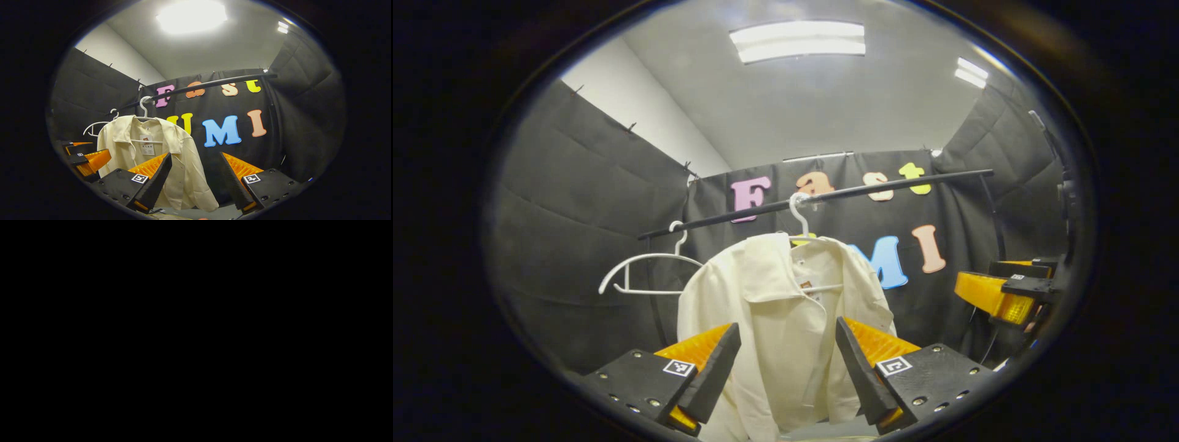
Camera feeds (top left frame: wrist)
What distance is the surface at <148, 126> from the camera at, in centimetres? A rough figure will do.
36 centimetres.
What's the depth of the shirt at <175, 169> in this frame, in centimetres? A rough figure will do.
27 centimetres.
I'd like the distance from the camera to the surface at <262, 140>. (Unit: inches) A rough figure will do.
29 inches.
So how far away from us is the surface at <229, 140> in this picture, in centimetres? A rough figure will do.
82 centimetres.
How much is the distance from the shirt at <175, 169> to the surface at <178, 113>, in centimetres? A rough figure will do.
82 centimetres.
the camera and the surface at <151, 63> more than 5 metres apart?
Nope.
